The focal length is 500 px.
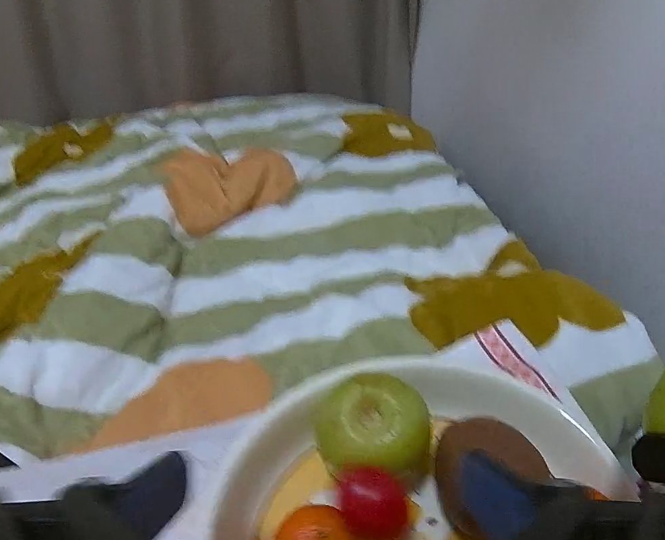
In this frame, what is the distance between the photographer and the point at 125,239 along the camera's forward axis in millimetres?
609

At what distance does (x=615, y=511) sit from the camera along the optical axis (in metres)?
0.08

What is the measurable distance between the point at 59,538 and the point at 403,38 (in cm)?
125.8

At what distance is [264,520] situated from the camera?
0.20 m

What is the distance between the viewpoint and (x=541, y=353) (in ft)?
1.40

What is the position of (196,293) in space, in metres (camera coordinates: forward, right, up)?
(0.621, -0.172, -0.027)

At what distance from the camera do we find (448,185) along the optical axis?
795mm

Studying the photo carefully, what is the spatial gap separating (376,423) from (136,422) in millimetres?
306

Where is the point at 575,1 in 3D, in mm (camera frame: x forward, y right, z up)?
(657, 382, 445)

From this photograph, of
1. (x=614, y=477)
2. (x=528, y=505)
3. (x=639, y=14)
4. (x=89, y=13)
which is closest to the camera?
(x=528, y=505)

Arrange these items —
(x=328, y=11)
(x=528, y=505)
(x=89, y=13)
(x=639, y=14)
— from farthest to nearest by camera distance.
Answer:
(x=328, y=11) → (x=89, y=13) → (x=639, y=14) → (x=528, y=505)

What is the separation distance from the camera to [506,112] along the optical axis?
0.90 metres

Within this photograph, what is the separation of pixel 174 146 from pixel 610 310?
73.3cm

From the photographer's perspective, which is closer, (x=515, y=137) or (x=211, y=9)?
(x=515, y=137)

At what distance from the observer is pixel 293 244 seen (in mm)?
695

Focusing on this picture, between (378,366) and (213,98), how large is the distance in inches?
45.32

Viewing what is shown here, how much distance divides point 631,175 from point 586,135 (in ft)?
0.36

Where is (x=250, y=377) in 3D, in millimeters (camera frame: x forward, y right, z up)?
(453, -76, -98)

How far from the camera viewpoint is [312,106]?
1.07 metres

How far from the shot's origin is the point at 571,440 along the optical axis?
22.2 cm

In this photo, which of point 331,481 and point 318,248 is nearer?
point 331,481

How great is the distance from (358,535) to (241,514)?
0.05 m
